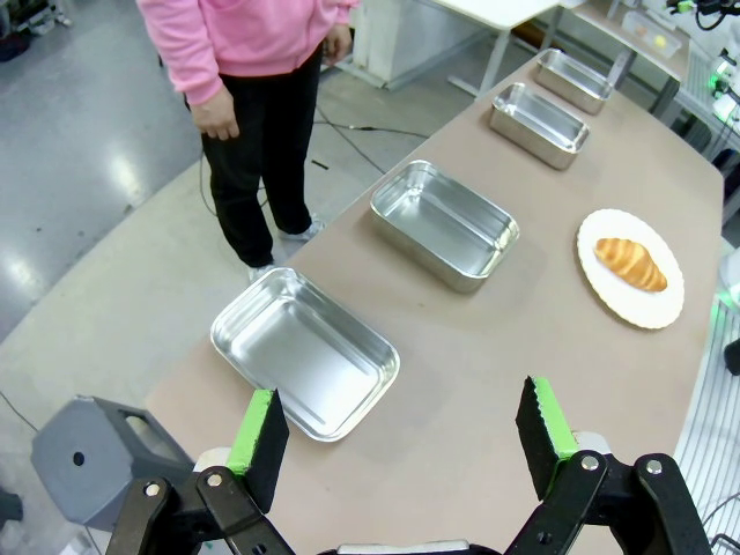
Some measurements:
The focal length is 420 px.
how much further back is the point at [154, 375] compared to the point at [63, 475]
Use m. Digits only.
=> 0.61
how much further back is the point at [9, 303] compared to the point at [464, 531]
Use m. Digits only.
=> 0.95
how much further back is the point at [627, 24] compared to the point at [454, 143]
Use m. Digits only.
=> 0.76
